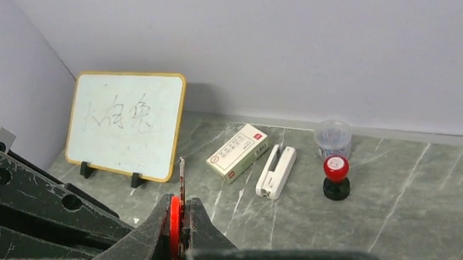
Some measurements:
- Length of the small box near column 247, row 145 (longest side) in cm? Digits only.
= 11.4
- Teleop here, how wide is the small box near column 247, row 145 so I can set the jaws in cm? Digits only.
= 5.9
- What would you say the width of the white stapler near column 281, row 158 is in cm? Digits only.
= 4.0
